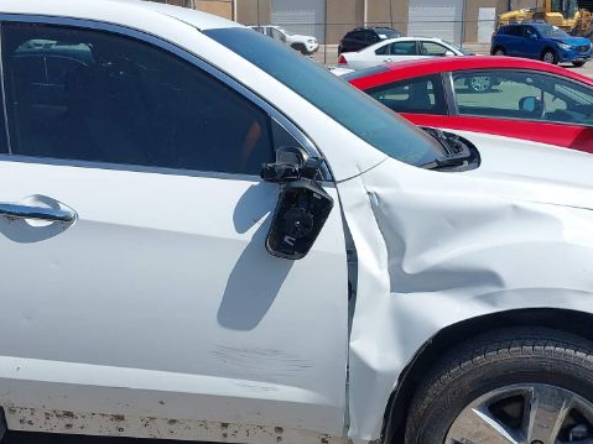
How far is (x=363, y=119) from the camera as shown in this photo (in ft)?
10.5

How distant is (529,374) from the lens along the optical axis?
2741mm

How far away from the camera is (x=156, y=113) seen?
2945 mm

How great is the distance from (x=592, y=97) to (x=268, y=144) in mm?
4379

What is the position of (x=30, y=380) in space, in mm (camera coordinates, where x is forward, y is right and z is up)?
(2946, -934, -556)

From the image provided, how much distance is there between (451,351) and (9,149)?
1.67 metres

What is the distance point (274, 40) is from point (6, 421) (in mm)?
1951

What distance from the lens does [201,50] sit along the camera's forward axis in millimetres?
2957

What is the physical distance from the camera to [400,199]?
2786 mm

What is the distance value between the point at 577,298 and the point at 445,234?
0.46 meters

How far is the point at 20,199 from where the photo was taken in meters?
2.85

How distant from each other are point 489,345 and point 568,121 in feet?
13.6

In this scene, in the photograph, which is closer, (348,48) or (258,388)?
(258,388)

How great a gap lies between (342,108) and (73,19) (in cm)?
102

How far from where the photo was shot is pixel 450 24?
5480 centimetres

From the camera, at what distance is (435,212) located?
2773 millimetres

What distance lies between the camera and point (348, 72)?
7.77 metres

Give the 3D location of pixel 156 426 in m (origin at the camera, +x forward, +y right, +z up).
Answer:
(3.00, -0.50, -0.73)

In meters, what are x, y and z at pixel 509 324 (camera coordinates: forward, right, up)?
(2.84, 0.71, -0.34)

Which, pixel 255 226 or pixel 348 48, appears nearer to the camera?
pixel 255 226
